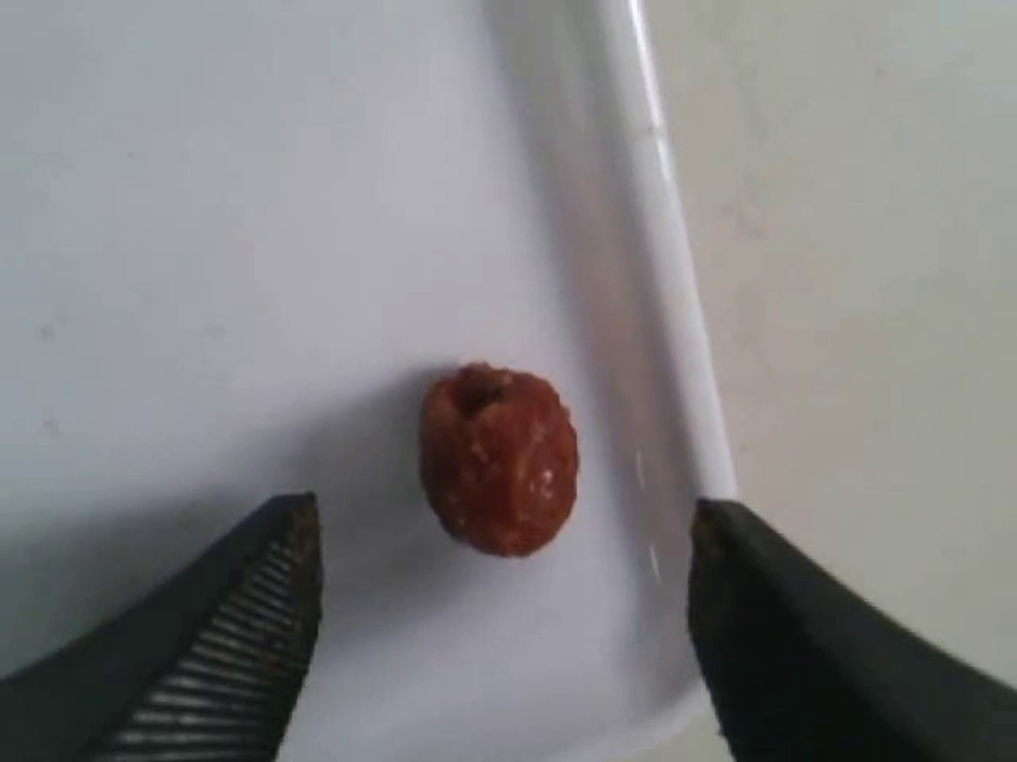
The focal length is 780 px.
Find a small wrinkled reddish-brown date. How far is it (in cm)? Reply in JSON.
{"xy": [499, 445], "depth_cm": 11.1}
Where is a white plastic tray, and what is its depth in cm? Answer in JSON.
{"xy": [280, 210], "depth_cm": 11.6}
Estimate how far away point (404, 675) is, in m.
0.150
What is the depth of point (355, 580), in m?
0.141
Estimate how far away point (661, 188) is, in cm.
12.0
